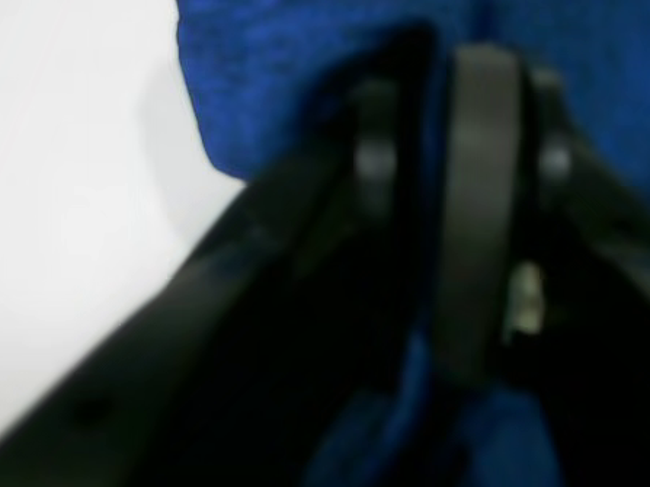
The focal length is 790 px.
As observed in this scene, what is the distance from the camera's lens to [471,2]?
12.4 cm

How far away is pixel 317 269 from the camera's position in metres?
0.087

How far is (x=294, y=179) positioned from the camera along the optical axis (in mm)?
98

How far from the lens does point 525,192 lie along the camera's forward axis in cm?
9.8

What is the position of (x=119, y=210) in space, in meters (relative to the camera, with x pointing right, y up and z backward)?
(-0.032, 0.006, -0.135)

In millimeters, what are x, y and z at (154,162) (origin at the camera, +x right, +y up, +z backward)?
(-27, 14, -136)

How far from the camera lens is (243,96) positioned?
0.113 metres

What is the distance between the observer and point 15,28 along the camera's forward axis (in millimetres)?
142

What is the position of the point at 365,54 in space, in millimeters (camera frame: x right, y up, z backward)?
(6, 26, -108)

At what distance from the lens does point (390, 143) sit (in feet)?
0.319

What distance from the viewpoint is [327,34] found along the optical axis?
10.7 cm

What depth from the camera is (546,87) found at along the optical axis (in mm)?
99
